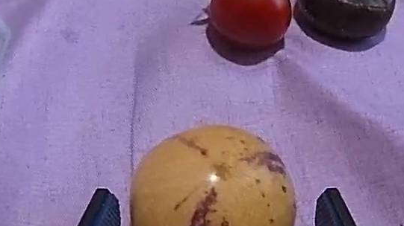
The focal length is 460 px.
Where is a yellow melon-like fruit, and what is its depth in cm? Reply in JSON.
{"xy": [214, 220], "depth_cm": 9.8}
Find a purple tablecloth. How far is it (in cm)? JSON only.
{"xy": [68, 38], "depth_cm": 18.1}
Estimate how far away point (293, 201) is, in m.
0.112
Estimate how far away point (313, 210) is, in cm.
13.5
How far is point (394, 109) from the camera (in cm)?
16.3
